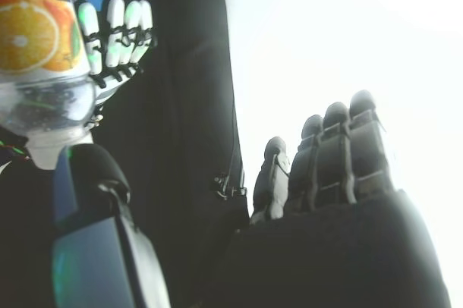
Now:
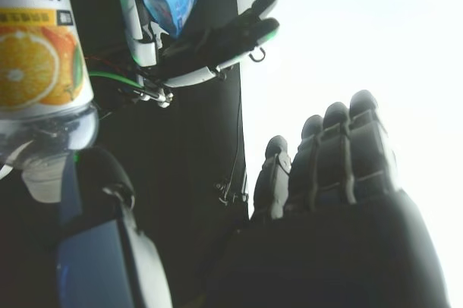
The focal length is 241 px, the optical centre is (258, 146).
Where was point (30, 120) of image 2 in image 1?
[33, 84]
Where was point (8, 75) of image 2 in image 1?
[14, 41]
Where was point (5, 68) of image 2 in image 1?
[11, 34]
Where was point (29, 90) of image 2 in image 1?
[32, 55]
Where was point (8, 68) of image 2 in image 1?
[14, 34]
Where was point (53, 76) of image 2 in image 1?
[54, 44]
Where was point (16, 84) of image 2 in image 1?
[21, 49]
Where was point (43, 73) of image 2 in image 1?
[45, 41]
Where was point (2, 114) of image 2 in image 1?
[8, 77]
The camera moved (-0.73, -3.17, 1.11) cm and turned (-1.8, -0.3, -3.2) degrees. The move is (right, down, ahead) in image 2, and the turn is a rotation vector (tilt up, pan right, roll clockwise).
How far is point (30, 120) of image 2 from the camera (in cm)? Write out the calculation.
In image 1: (33, 84)
Lens distortion: too large to triangulate
Depth ≈ 11.4 cm
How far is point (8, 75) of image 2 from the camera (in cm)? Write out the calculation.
In image 1: (14, 41)
Lens distortion: too large to triangulate
Depth ≈ 10.2 cm
